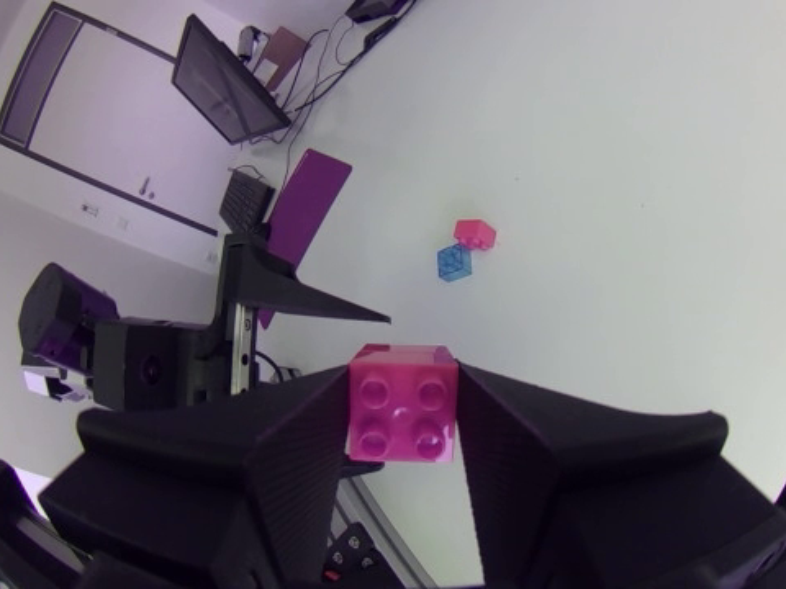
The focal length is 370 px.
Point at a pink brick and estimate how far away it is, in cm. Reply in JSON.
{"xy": [475, 234], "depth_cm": 36.5}
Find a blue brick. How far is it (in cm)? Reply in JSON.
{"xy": [456, 260], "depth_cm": 38.8}
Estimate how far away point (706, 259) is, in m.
0.229
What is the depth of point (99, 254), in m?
2.016
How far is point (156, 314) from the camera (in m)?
2.395
